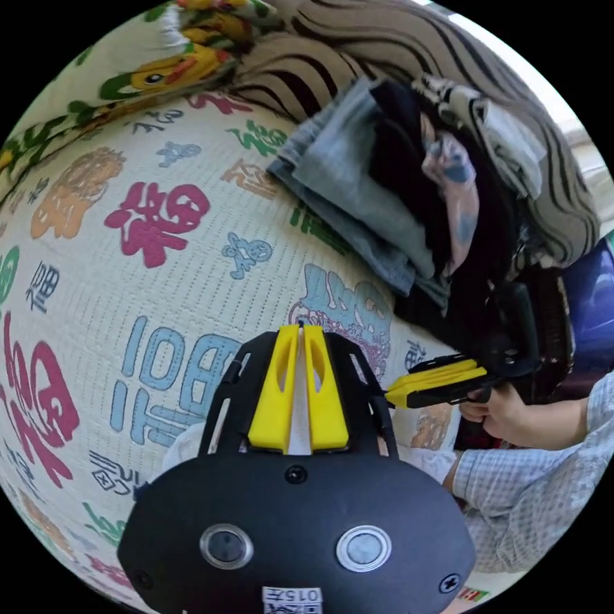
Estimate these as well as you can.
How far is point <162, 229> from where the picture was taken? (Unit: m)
About 0.175m.
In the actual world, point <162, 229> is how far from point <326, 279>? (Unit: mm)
214mm
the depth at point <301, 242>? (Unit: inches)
9.9in, roughly.
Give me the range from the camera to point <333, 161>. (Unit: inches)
Somewhere near 7.7in.
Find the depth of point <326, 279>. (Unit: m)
I'd say 0.256m.
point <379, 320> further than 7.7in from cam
yes
